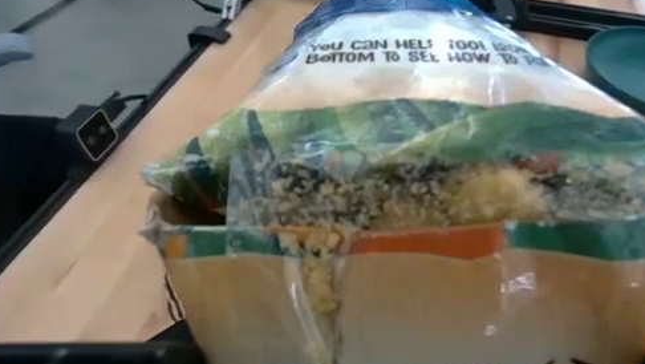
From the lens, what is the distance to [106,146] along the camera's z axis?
1.576 feet

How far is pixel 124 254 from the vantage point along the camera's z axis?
0.401 m

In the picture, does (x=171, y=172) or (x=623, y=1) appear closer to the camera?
(x=171, y=172)

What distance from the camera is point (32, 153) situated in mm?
768

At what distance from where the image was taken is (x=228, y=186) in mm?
62

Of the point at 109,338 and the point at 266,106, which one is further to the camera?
the point at 109,338

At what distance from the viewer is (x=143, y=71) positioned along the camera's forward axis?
1938 mm

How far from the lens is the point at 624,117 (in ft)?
0.198

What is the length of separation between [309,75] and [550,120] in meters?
0.037

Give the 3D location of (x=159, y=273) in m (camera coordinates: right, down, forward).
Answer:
(-0.144, 0.081, 0.387)

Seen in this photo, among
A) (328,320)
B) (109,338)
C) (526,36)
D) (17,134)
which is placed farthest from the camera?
(17,134)

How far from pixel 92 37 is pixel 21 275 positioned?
2106mm

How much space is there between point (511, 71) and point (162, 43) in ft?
7.485

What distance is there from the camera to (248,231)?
56 mm

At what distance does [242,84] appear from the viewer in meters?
0.569

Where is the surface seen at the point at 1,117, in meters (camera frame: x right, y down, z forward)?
(-0.604, -0.122, 0.831)

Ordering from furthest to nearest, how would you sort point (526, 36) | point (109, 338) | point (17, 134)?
point (17, 134) > point (526, 36) > point (109, 338)

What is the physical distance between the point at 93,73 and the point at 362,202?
2.196 metres

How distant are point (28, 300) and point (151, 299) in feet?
0.344

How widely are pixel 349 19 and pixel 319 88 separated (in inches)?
1.05

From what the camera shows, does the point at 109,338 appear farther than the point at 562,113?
Yes

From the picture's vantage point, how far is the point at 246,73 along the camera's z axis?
58.4cm

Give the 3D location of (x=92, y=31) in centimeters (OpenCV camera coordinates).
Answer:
(-115.3, -75.7, 219.1)
